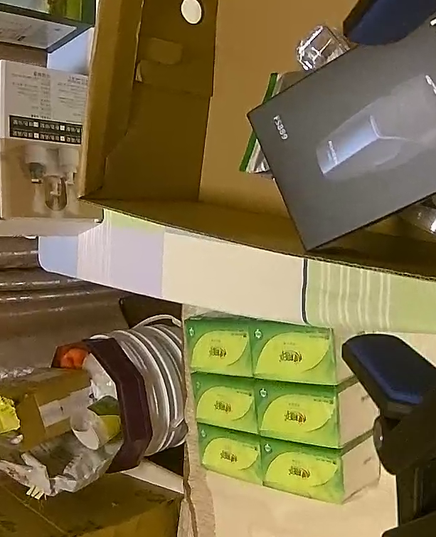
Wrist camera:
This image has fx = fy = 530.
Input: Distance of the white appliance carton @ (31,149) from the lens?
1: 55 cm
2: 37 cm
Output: 1: 55 cm
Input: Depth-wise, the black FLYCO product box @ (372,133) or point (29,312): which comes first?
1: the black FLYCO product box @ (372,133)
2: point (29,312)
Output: 1: the black FLYCO product box @ (372,133)
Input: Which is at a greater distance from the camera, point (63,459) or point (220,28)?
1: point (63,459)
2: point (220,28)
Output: 1: point (63,459)
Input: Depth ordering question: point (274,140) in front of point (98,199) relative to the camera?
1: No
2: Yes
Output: 2: Yes
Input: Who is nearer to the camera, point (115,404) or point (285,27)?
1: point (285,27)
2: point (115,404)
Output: 1: point (285,27)
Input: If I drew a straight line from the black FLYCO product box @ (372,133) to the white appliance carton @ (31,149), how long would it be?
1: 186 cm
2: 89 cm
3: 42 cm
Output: 3: 42 cm
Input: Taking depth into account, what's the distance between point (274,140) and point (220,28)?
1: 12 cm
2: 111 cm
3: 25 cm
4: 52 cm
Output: 3: 25 cm
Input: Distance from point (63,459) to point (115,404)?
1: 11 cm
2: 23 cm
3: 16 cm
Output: 3: 16 cm
